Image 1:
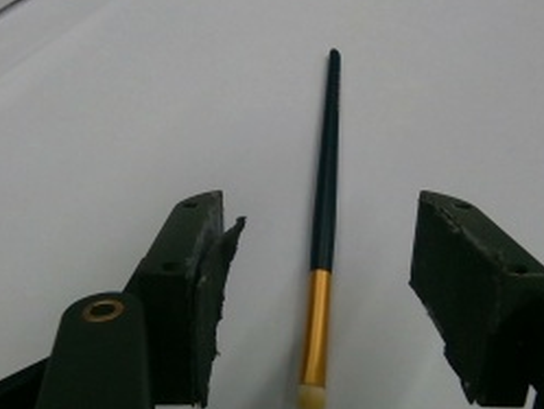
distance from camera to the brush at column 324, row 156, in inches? 7.2
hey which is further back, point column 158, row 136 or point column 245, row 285 point column 158, row 136
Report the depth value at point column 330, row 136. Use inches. 7.4
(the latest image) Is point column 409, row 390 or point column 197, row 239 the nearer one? point column 197, row 239
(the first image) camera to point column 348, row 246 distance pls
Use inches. 6.6
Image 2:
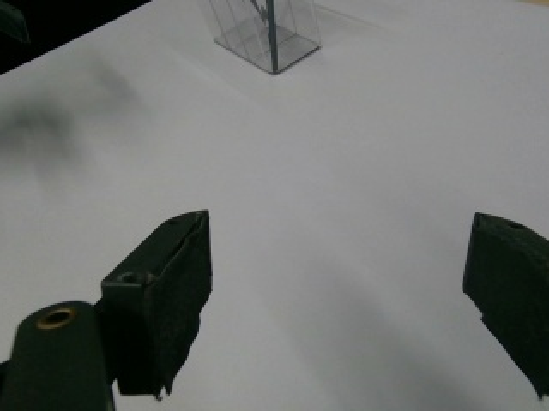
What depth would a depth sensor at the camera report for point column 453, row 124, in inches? 9.5
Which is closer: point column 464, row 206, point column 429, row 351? point column 429, row 351
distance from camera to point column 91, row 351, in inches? 2.2
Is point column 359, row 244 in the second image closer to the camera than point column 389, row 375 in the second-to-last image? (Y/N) N
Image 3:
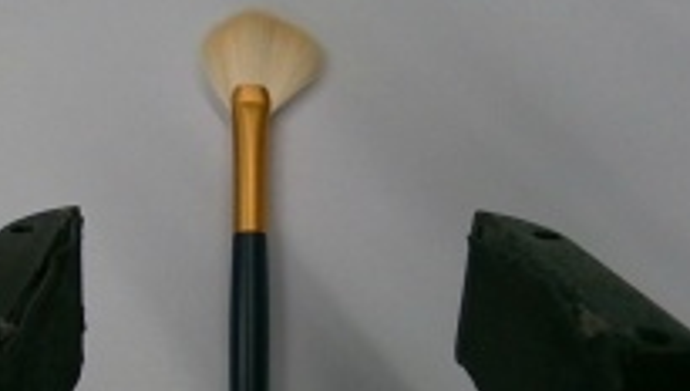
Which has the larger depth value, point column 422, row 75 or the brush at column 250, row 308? point column 422, row 75
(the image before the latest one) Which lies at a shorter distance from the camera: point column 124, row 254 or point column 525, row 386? point column 525, row 386
